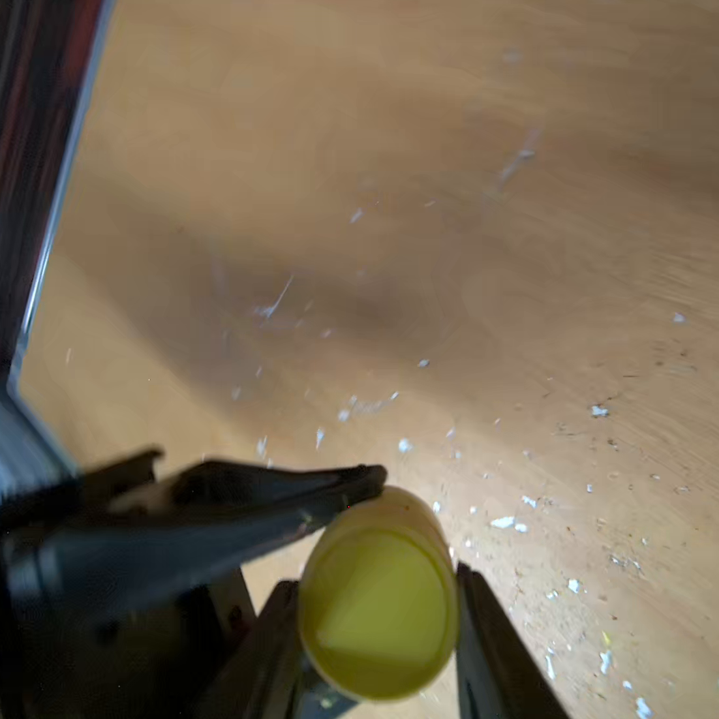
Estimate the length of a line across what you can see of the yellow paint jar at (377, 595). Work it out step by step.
True size: about 3.1 cm
Endpoints: (297, 610), (455, 581)
Apparent size = sqrt((455 - 297)^2 + (610 - 581)^2) = 161 px
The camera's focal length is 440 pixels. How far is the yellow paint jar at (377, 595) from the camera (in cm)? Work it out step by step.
Depth = focal length * true size / apparent size = 440 * 3.1 / 161 = 8.5 cm
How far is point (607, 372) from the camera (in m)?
0.231
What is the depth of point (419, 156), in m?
0.281
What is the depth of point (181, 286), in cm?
38.9
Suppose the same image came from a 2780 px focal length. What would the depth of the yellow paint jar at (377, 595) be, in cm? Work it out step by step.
Depth = focal length * true size / apparent size = 2780 * 3.1 / 161 = 53.5 cm
